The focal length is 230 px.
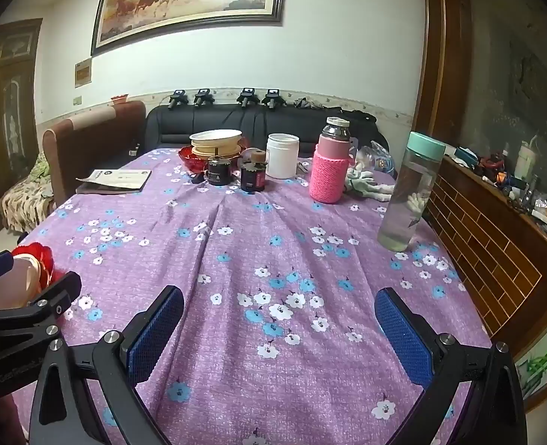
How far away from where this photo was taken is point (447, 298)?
0.274 meters

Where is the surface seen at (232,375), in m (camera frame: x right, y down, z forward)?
(-0.042, 0.152, 0.191)

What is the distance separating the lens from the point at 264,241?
385 mm

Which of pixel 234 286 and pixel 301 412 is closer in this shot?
pixel 301 412

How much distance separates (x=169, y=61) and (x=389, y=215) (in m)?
2.035

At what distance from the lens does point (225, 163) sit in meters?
0.543

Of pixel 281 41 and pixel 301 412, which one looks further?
pixel 281 41

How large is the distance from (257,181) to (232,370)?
1.340ft

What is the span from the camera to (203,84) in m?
1.565

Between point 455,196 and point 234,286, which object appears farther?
point 455,196

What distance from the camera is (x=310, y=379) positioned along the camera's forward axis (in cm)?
19.3

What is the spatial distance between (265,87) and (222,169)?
1374 mm

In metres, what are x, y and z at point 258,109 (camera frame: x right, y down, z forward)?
(-0.111, -0.800, 1.507)

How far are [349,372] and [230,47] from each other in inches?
78.48

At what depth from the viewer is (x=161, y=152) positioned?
29.70 inches

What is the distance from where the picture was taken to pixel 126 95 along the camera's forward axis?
55.83 inches

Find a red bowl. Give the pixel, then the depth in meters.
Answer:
(192, 158), 0.626 meters

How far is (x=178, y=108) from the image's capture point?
152.4 cm
